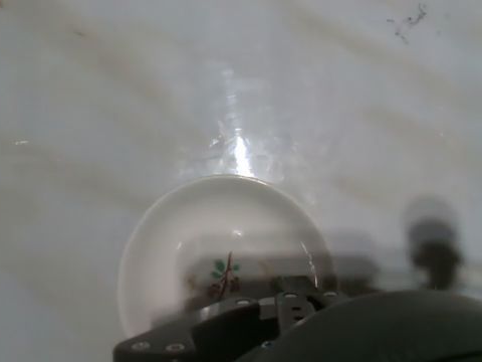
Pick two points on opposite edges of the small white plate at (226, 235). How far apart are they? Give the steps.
Actual span ≈ 9.8 cm
Edges: (119, 271), (308, 216)
Span in pixels = √((308 - 119)² + (271 - 216)²) = 197 px
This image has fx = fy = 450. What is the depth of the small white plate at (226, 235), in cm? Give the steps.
Depth = focal length · actual span / span in pixels = 450 · 9.8 / 197 = 22.4 cm
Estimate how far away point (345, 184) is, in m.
0.231
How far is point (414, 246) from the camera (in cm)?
22.8
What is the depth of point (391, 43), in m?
0.236
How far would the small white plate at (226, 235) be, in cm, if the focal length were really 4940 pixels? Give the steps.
Depth = focal length · actual span / span in pixels = 4940 · 9.8 / 197 = 245.7 cm
